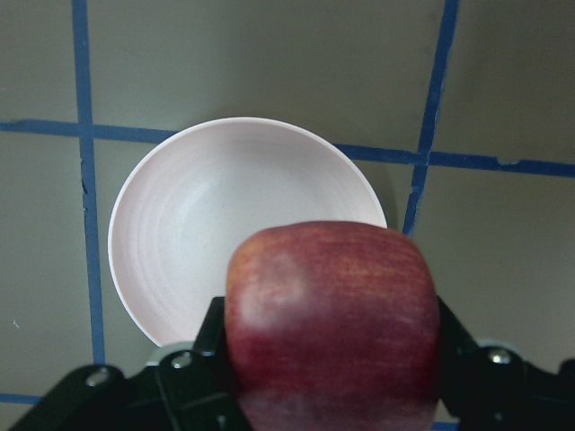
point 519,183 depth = 31 cm
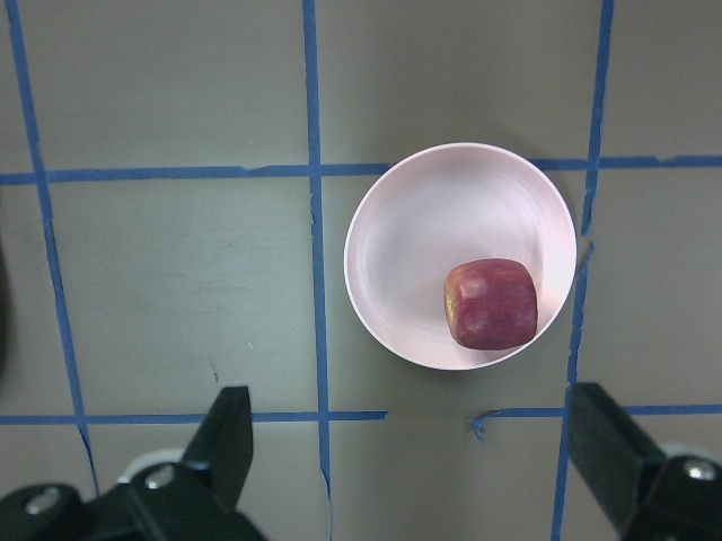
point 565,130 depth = 44 cm
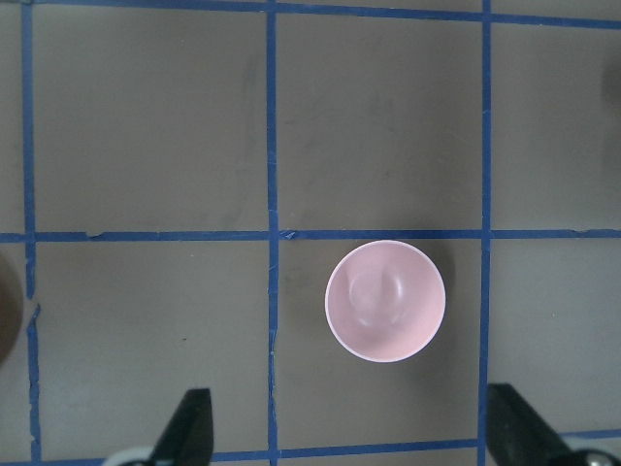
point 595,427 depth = 53 cm
